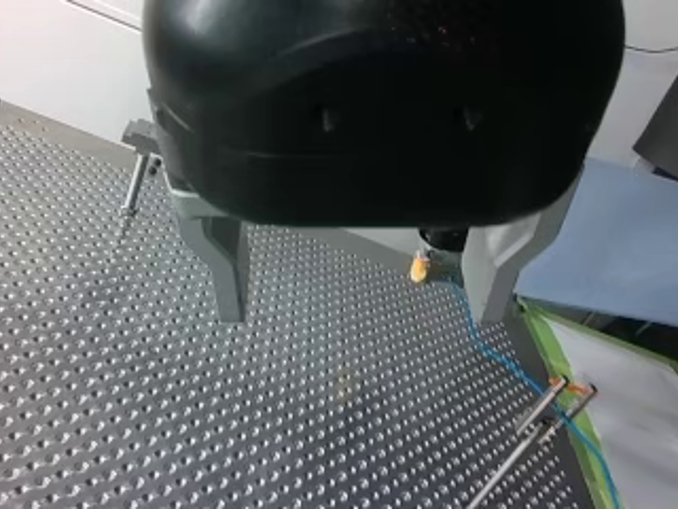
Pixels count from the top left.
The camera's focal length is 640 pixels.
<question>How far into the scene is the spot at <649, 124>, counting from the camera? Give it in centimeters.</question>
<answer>155</answer>
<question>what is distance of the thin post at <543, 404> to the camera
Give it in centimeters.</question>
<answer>49</answer>
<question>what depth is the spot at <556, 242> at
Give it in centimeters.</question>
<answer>111</answer>
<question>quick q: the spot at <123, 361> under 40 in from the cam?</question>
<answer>Yes.</answer>
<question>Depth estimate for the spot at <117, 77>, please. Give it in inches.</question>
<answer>49</answer>
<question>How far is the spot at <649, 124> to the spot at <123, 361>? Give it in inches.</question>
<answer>56</answer>
